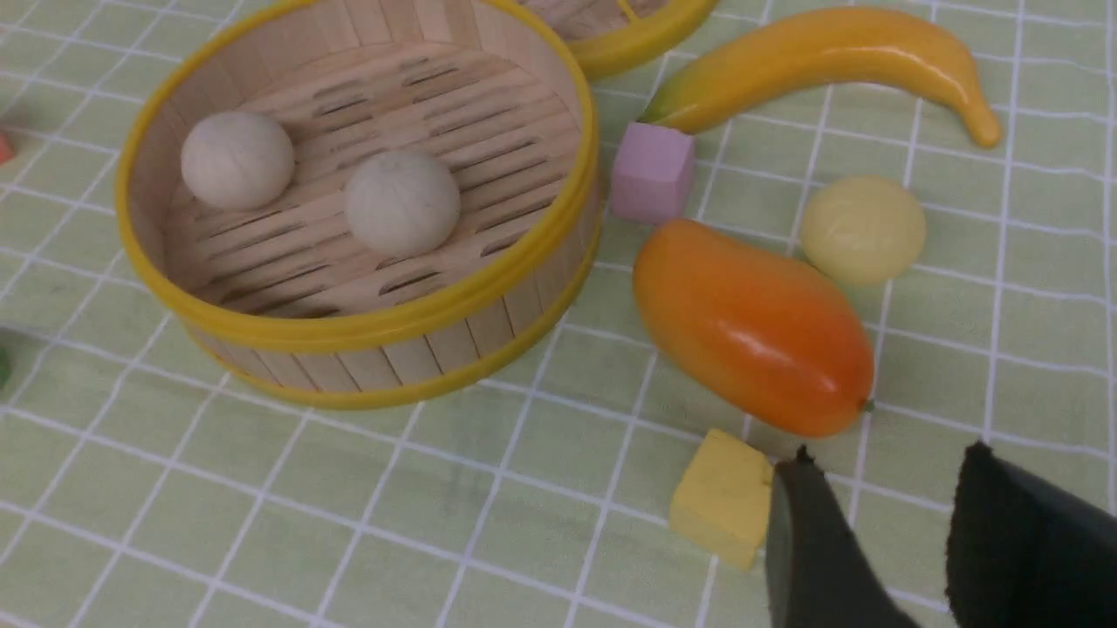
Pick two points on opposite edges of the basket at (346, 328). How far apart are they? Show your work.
True size ≈ 21.9 cm
Opposite edges: (117, 204), (600, 204)
Apparent size = 600 − 117 = 483 px
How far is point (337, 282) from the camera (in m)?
0.38
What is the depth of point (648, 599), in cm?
31.7
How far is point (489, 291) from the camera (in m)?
0.33
